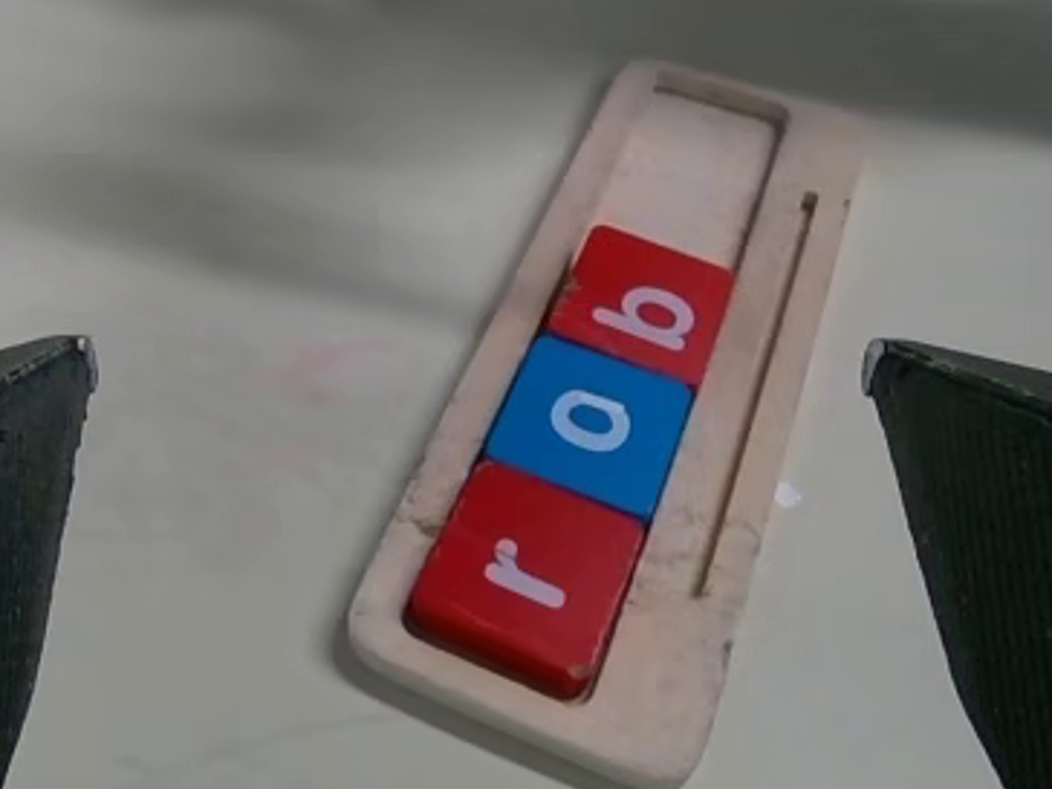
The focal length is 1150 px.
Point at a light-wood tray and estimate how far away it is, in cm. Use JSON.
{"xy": [726, 180], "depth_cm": 26.8}
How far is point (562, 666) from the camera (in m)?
0.185
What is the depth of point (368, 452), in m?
0.219
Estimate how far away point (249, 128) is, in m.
0.277
